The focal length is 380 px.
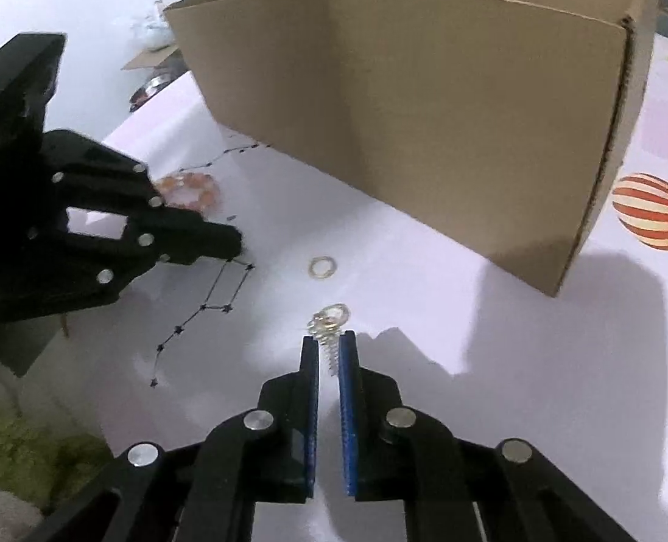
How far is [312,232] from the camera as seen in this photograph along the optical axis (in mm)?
192

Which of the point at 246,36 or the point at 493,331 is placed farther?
the point at 246,36

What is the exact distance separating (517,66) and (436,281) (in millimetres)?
97

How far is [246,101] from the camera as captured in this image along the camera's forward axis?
0.731 feet

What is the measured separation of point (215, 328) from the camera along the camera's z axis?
17.0 cm

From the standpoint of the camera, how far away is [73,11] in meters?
0.892

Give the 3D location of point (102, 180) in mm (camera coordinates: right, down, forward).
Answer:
(-124, -48, 170)

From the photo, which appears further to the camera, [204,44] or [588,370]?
[204,44]

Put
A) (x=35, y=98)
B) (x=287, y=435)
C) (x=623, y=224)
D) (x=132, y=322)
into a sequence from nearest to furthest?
1. (x=287, y=435)
2. (x=35, y=98)
3. (x=623, y=224)
4. (x=132, y=322)

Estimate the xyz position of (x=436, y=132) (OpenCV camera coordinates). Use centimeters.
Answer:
(3.7, -4.9, 12.5)

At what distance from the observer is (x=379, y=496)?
6.9 centimetres

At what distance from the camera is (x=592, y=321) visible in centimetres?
12.8

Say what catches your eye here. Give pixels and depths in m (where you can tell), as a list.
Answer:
- ring [323, 266]
- bracelet [192, 189]
- box [439, 128]: 0.122 m

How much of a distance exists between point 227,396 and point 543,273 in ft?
0.457

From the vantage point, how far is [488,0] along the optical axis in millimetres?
70

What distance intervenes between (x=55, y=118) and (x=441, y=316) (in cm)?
157.5

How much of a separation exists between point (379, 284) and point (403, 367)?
40 millimetres

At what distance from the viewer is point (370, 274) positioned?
0.552 feet
